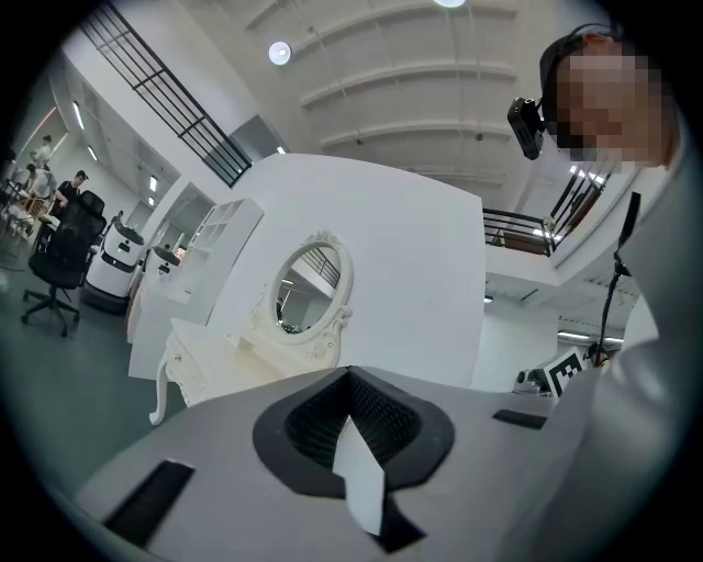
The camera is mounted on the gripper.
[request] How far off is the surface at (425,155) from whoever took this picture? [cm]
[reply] 368.7 centimetres
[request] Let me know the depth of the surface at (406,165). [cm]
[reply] 412.2 centimetres
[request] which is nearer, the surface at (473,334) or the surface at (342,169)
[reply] The surface at (473,334)
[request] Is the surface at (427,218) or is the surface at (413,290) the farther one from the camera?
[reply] The surface at (427,218)
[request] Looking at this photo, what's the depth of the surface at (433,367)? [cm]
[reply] 59.9 centimetres
